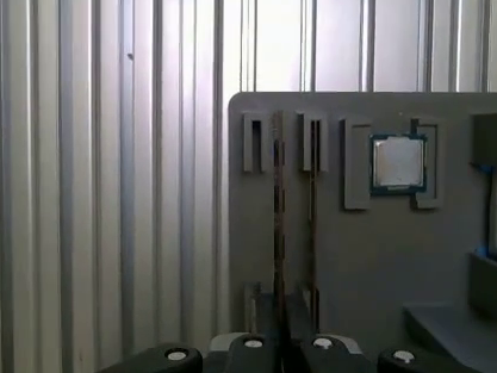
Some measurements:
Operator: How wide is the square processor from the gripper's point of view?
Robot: Approx. 3.5 cm.
